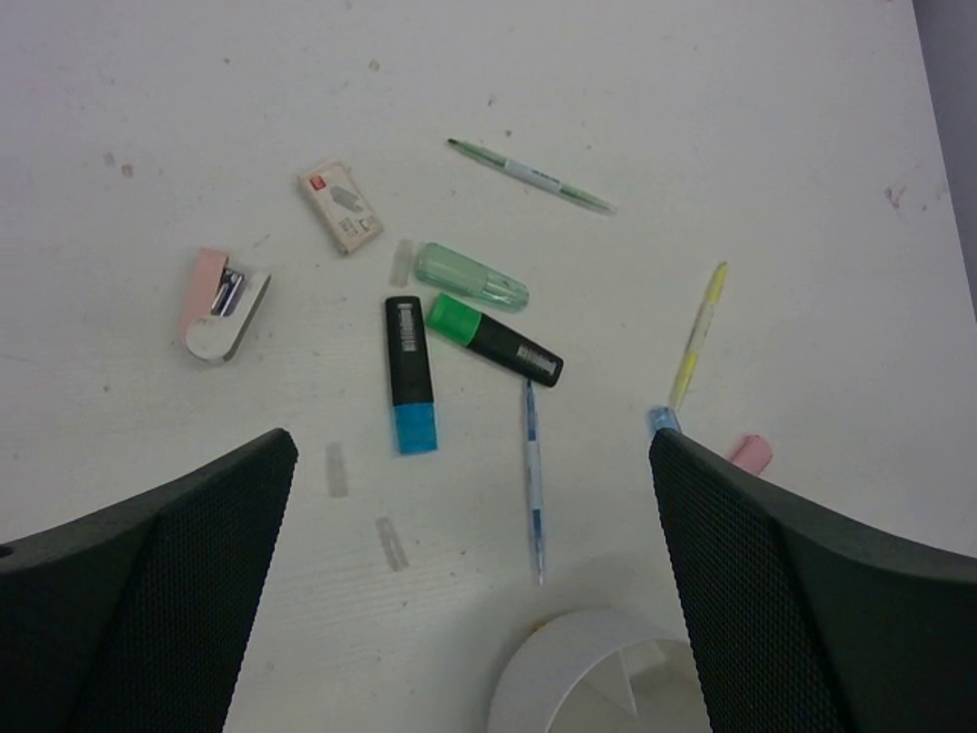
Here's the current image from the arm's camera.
> How much does the blue-capped highlighter at (412, 393) measure along its longest side?
1) 10.5 cm
2) 6.2 cm
1
> check: width of the blue-capped highlighter at (412, 393) < 6 cm?
1) Yes
2) No
1
> Please tell me the depth of the blue-capped highlighter at (412, 393) as seen from the camera.
1) 25.0 cm
2) 39.1 cm
3) 15.9 cm
4) 10.2 cm
2
> Camera-to-blue pen at (535, 466) range?
1) 68.8 cm
2) 42.9 cm
2
